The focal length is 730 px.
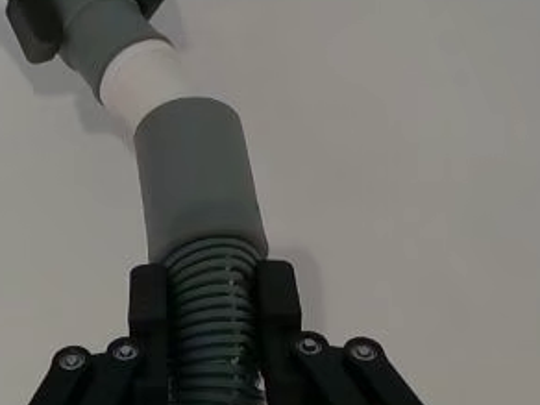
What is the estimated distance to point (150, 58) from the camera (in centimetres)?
19.4

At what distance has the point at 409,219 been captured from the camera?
0.307 m

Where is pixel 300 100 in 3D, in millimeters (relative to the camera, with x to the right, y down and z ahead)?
(13, -46, 336)

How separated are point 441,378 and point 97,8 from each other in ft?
0.573

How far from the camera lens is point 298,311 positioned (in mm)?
157

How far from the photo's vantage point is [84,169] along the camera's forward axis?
0.974ft

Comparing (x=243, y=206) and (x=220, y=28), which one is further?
(x=220, y=28)

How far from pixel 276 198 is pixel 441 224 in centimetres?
6.8

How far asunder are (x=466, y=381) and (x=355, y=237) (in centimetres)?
6.8

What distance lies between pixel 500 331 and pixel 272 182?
105 millimetres

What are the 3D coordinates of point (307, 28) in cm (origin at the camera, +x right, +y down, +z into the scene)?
(1.8, -8.6, 36.4)

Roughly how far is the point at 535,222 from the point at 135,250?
0.166 meters

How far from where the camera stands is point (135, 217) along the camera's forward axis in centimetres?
28.8

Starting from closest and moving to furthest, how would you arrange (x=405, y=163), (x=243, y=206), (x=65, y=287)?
(x=243, y=206) → (x=65, y=287) → (x=405, y=163)

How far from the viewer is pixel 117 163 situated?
301 mm

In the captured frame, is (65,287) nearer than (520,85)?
Yes

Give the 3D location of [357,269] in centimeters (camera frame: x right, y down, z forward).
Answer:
(3.4, 2.6, 28.9)

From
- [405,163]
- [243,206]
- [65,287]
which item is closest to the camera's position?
[243,206]

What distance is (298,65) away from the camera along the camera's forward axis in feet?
1.143

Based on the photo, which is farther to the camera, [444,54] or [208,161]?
[444,54]

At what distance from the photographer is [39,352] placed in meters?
0.250

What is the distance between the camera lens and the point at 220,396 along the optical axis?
151 mm

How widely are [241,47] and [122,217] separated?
11.2 cm
